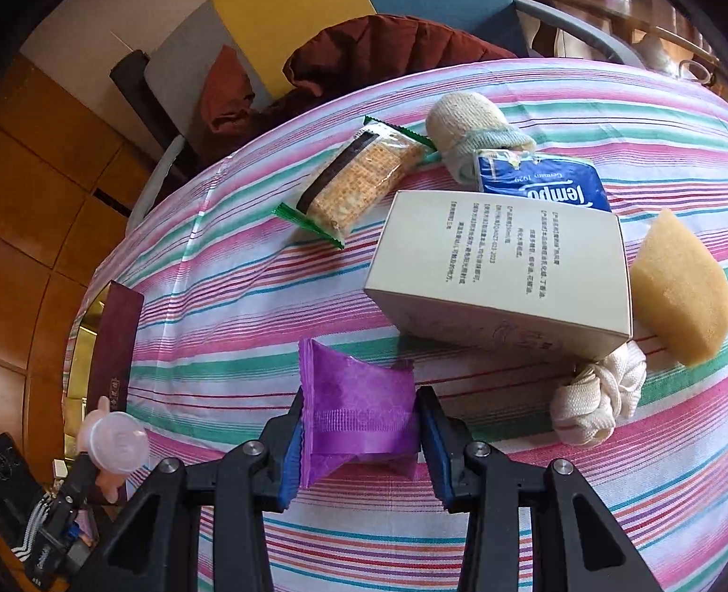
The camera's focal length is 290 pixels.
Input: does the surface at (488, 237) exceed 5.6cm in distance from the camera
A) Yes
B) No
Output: A)
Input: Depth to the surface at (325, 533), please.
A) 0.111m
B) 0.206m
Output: A)
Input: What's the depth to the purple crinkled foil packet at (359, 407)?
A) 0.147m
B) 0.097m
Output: B)
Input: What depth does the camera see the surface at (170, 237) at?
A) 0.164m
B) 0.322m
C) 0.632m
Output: B)
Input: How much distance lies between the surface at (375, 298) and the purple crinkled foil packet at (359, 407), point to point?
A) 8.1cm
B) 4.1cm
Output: B)
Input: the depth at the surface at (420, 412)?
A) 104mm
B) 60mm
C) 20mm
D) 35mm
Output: A)
